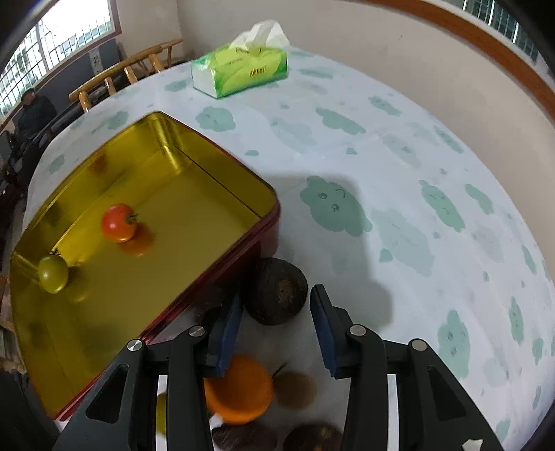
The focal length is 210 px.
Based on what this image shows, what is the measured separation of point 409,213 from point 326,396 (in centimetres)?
16.3

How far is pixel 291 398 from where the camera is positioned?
10.3cm

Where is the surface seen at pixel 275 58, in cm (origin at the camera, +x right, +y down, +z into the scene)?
(-0.2, -27.3, 24.5)

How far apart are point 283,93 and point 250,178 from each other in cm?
22.5

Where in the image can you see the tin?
[222,250]

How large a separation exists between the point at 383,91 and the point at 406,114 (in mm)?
82

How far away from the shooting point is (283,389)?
0.106 m

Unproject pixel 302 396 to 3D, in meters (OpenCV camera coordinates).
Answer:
(0.016, 0.099, 0.104)

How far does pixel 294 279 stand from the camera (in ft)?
0.381

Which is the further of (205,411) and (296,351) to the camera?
(296,351)

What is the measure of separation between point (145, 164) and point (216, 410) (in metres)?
0.225

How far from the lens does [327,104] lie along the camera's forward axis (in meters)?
0.248

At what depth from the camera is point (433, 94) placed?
36.2cm

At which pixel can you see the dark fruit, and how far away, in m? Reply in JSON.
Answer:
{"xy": [277, 291], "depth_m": 0.109}

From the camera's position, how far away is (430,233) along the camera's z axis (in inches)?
6.24

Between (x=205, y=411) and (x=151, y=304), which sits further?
(x=151, y=304)

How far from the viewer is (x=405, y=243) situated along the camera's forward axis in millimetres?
154

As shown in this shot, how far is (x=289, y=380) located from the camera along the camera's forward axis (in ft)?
0.357
